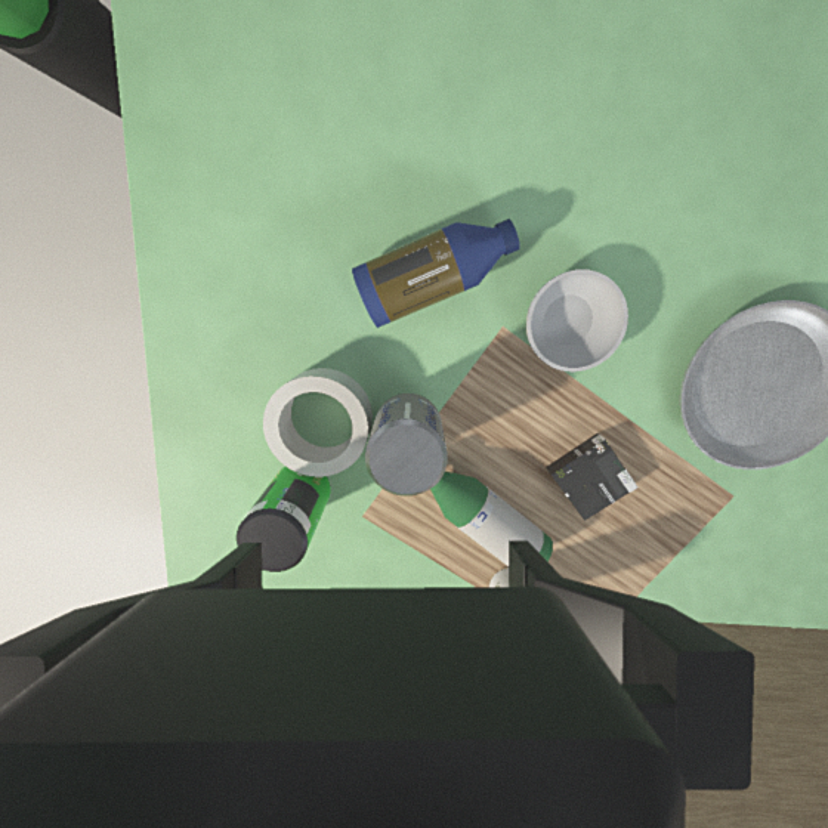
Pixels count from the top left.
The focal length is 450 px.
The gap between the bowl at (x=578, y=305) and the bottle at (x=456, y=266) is 4 centimeters.
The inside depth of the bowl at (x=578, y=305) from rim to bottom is 3 centimeters.
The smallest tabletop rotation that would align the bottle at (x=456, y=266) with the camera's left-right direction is 22°.
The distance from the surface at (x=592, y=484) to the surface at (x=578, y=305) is 19 centimeters.
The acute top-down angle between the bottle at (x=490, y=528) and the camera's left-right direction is 40°.
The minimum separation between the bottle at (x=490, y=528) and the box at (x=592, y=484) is 4 centimeters.
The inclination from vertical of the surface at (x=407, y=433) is 90°.
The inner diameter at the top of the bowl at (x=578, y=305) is 9 centimeters.
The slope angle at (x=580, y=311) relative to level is 0°.
